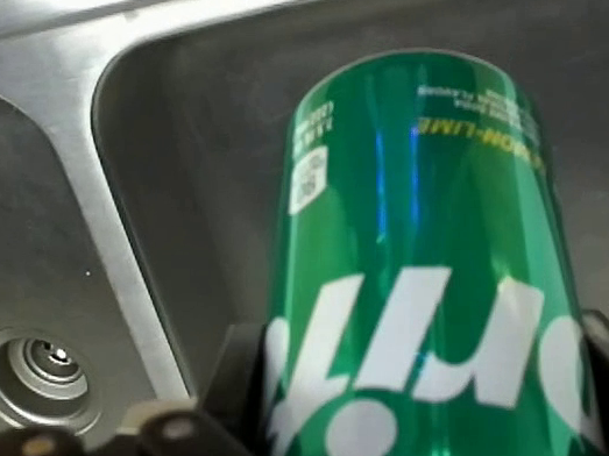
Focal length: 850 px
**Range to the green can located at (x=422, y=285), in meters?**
Roughly 0.122 meters.

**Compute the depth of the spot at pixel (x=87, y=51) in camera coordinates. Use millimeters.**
Estimated at 433 millimeters.

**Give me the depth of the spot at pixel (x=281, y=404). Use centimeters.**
I'd estimate 12.1 centimeters.

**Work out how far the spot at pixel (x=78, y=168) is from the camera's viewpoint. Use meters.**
Somewhere near 0.458 meters.

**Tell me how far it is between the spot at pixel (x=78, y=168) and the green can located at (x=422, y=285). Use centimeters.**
Best guess: 36.6 centimeters.

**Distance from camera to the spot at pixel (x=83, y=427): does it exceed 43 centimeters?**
yes

